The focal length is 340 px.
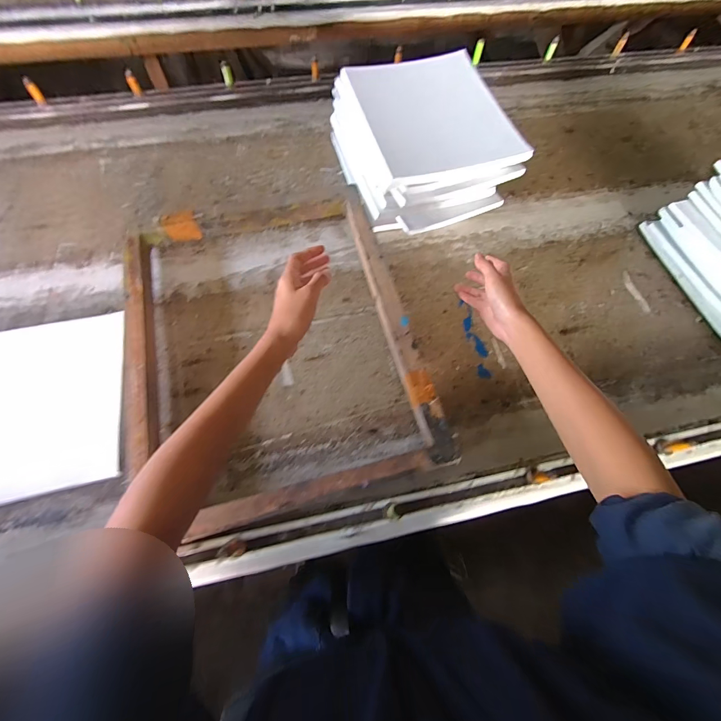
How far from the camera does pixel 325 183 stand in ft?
2.228

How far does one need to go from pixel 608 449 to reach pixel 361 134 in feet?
1.777

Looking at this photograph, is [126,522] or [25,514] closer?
[126,522]

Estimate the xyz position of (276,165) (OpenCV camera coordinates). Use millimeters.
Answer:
(-170, -397, 692)

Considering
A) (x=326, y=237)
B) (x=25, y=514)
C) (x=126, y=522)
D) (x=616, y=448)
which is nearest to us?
(x=126, y=522)

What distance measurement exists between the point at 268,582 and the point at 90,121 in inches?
53.55

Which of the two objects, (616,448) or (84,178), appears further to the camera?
(84,178)

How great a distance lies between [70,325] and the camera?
1.769ft

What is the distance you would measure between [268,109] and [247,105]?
1.81 inches

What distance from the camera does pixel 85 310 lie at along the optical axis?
55.6 centimetres

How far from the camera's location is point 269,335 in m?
0.341

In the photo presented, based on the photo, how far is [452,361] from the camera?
0.540 meters

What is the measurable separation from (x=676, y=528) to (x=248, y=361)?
36.6 centimetres

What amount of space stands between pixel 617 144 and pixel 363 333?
0.723 metres

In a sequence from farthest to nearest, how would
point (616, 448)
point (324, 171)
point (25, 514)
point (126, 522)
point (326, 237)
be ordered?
point (324, 171) → point (326, 237) → point (25, 514) → point (616, 448) → point (126, 522)

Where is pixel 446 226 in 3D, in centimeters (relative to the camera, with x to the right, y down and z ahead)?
(15.6, -24.3, 61.7)

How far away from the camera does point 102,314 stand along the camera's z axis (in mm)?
553

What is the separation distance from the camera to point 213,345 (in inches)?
21.09

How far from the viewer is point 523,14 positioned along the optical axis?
105.8 centimetres

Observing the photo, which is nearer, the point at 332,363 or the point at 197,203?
the point at 332,363

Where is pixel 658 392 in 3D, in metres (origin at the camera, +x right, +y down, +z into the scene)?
(0.463, 0.050, 0.527)

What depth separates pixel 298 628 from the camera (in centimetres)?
42.4

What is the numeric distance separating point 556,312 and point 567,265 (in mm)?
110
